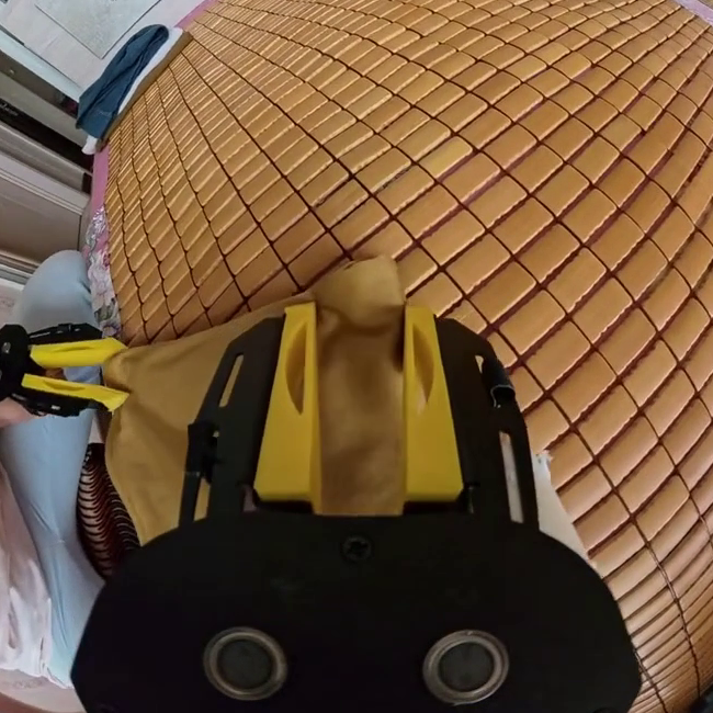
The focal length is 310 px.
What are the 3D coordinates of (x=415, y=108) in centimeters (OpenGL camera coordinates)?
(4.2, 17.3, -16.9)

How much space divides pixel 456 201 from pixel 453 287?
0.175ft

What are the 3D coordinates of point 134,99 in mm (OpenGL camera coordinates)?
(-434, 467, -357)

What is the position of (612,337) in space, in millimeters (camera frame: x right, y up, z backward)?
(132, 5, -126)

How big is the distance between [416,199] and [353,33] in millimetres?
222

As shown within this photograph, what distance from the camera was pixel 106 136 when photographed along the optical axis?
1.226ft

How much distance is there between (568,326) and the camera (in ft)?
0.444

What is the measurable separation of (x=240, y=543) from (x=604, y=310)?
177 millimetres

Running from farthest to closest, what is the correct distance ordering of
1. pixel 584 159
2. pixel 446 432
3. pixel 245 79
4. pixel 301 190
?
pixel 245 79 > pixel 301 190 > pixel 584 159 > pixel 446 432

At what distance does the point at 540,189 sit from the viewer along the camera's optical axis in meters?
0.142

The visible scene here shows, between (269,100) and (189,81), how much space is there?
23.2 cm

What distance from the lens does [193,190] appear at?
0.234 meters

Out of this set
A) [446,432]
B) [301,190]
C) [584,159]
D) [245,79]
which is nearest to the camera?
[446,432]

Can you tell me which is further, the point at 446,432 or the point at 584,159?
the point at 584,159

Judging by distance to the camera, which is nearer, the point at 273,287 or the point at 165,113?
the point at 273,287

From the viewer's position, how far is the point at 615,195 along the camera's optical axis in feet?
0.407

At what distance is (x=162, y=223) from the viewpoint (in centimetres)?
24.7

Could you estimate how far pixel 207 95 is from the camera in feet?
0.844

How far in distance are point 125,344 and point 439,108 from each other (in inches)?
13.28

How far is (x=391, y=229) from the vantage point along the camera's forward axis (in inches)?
6.67

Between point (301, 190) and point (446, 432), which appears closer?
point (446, 432)

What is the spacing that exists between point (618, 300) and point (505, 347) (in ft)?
0.227

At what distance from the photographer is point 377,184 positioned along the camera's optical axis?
174 millimetres
